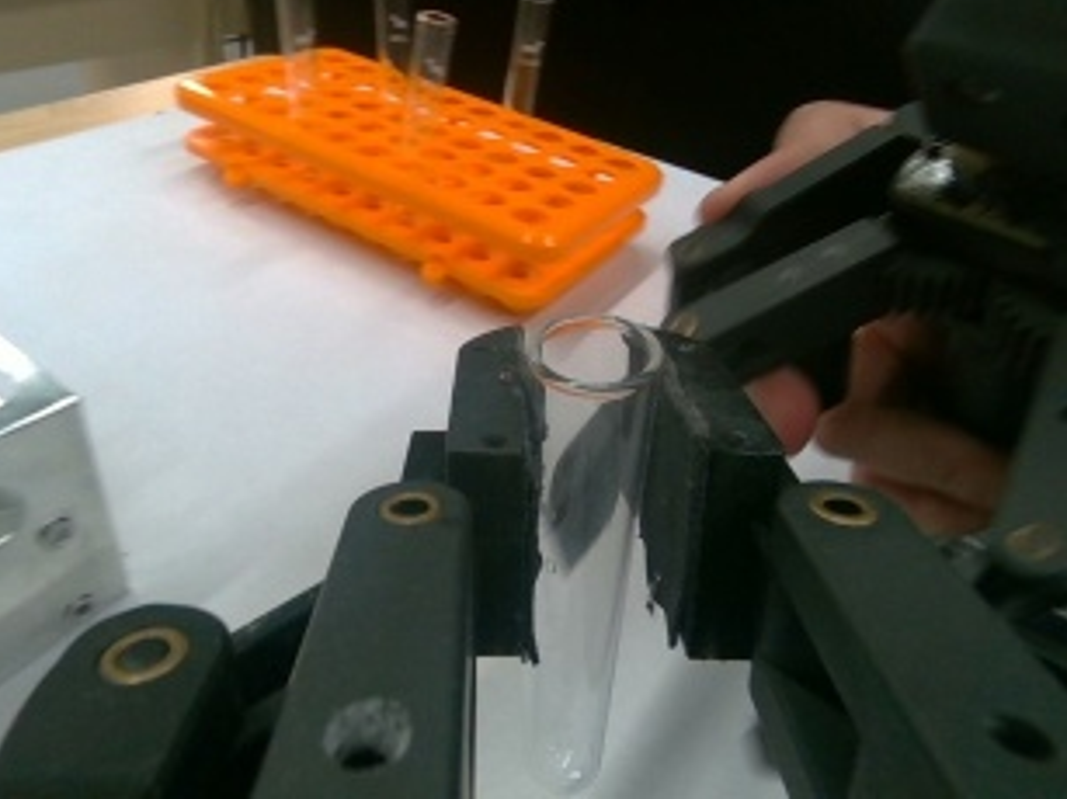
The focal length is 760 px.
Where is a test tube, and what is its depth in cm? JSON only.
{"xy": [592, 356], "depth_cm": 9.6}
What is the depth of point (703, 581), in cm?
8.1
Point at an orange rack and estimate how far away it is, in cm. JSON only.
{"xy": [470, 185], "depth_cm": 34.7}
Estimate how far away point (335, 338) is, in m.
0.323
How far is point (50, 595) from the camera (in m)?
0.192
